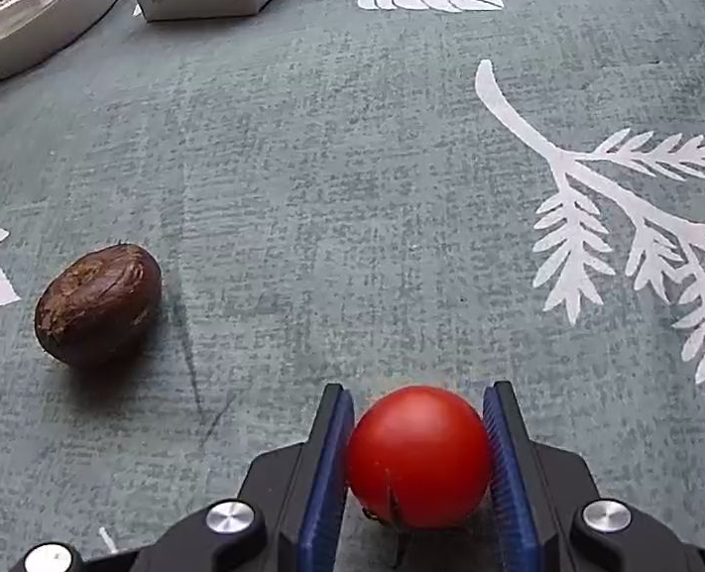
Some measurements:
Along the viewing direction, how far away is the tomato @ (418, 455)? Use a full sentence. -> The distance from the camera to the tomato @ (418, 455) is 10.3 cm.
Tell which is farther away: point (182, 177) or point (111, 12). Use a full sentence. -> From the camera's viewpoint, the farther of point (182, 177) and point (111, 12) is point (111, 12).
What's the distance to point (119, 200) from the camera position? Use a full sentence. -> Point (119, 200) has a depth from the camera of 21.8 cm.
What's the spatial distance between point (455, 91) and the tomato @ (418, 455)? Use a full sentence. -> In the real scene, point (455, 91) and the tomato @ (418, 455) are separated by 13.9 cm, point to point.
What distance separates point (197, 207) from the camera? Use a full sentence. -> The depth of point (197, 207) is 20.2 cm.
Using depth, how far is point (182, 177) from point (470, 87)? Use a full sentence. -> Point (182, 177) and point (470, 87) sit about 10.7 cm from each other.
